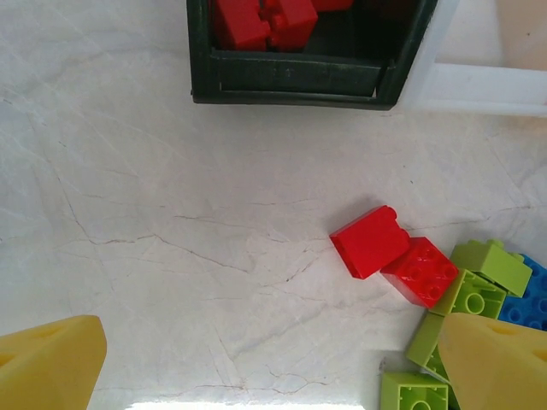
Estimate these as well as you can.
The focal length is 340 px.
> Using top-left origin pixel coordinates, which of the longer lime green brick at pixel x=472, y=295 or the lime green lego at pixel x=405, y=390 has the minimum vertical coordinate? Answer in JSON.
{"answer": "the longer lime green brick"}
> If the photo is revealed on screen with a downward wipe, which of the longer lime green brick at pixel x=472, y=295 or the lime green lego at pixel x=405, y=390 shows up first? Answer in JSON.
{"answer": "the longer lime green brick"}
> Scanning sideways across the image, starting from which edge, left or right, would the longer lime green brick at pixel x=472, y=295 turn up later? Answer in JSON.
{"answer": "left"}
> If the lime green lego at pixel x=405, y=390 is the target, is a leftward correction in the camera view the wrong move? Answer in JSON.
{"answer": "yes"}
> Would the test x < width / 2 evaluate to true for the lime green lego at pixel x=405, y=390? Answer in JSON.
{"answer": "no"}
